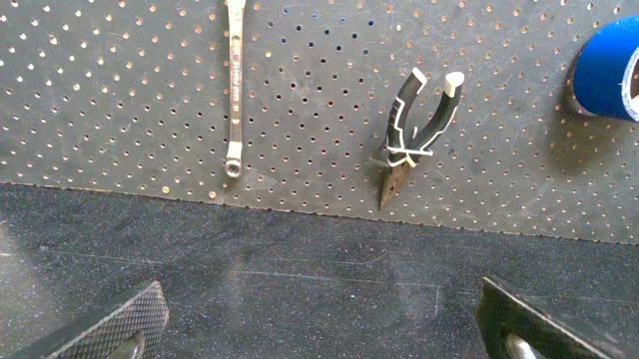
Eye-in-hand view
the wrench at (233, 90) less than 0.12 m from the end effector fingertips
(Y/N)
N.
